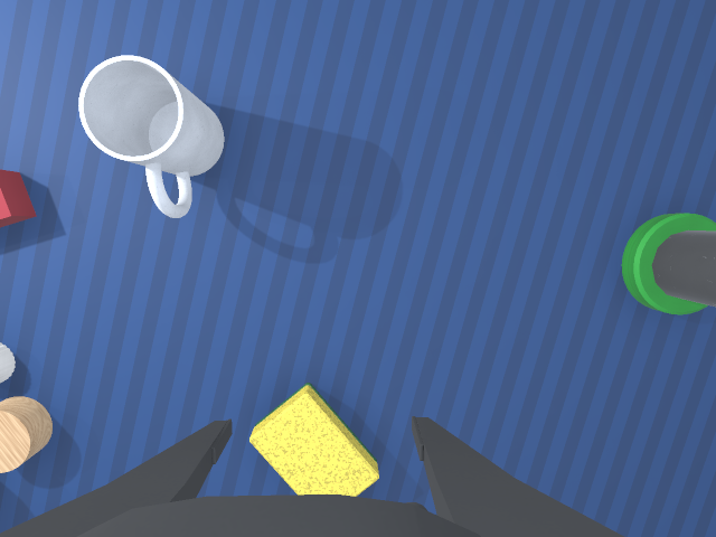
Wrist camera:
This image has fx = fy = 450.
**Question:** To aim at the cylinder at (21, 431), where should the TCP go, across and up or down? Measure in centimeters.
**Answer:** 26.9 left / 12.1 down

**Question:** Could you estimate how far the mug at (145, 121) is from the fingertips of the gripper? Measure in centimeters. Digits only.
**Answer:** 33.5

**Question:** How far must you still advance to be level with the cylinder at (21, 431)? Measure in centimeters. Digits only.
**Answer:** 23.6

**Question:** How far would the fingers have to move in a straight line to touch the sponge at (313, 446)? Measure in centimeters. Digits only.
**Answer:** 28.1

